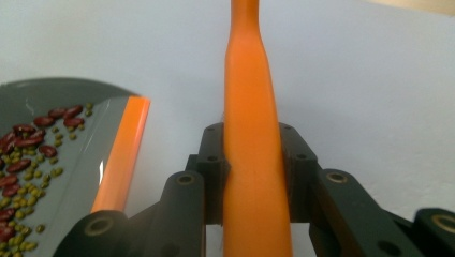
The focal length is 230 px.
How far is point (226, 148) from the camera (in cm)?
9.1
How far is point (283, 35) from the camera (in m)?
0.248
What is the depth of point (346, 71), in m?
0.214
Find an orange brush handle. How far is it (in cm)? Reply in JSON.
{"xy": [257, 211], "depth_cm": 7.5}
